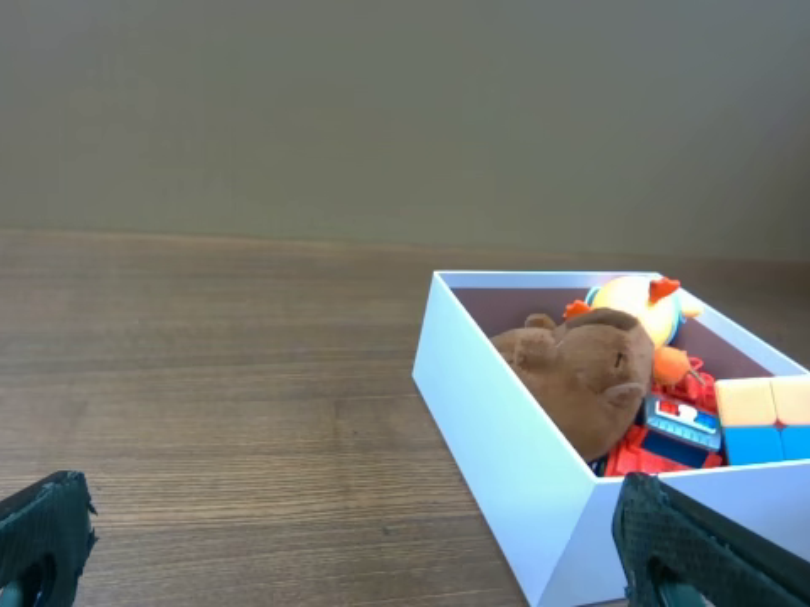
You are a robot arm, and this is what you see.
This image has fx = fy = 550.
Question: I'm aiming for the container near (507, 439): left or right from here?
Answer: right

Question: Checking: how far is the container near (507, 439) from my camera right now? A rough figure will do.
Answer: about 29 cm

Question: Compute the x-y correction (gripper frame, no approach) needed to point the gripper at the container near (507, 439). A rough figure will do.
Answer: right by 8 cm / down by 12 cm

